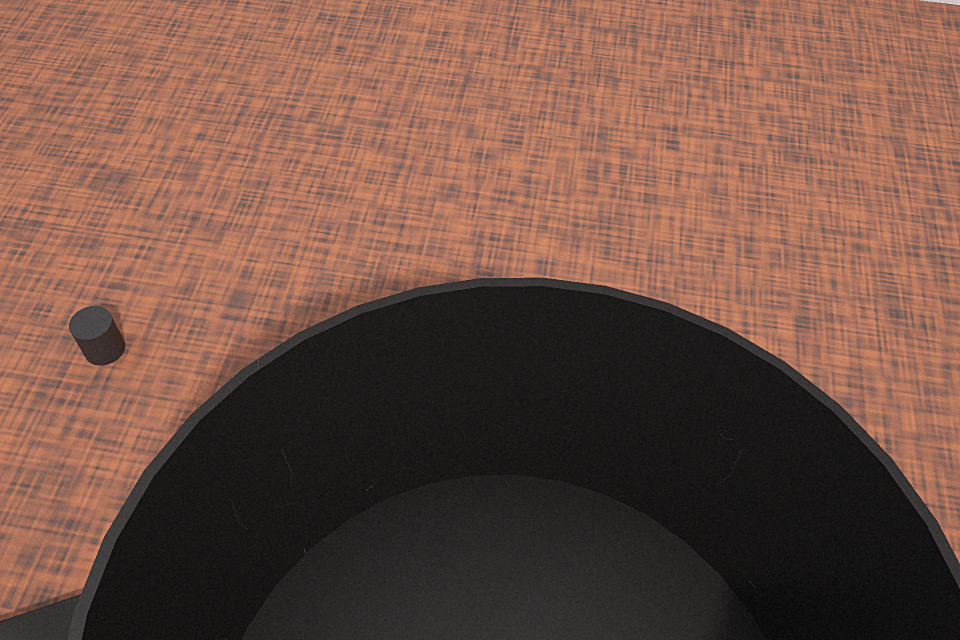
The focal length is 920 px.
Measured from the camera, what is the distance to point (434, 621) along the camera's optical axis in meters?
0.310

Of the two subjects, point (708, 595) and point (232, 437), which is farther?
point (708, 595)

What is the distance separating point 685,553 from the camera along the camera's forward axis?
327mm

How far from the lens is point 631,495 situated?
0.330 m

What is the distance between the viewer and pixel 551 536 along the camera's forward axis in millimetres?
329

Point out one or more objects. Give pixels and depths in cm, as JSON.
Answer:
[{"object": "cap", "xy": [97, 335], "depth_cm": 35.6}]

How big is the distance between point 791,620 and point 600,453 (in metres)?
0.080

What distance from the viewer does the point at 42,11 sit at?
500 mm

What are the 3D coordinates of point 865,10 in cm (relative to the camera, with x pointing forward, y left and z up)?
(52.2, -21.8, 17.5)

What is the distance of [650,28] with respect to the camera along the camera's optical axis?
0.507 m

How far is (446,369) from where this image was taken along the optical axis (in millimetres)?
282

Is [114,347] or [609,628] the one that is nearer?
[609,628]

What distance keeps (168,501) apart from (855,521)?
0.177m

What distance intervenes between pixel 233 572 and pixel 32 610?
8.1 centimetres

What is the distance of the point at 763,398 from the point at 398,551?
14.2 centimetres

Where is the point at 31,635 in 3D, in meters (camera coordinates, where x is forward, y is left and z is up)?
(0.300, 0.146, -0.103)

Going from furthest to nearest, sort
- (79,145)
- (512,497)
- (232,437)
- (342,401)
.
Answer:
(79,145) > (512,497) > (342,401) > (232,437)

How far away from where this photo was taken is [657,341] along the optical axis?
262 millimetres
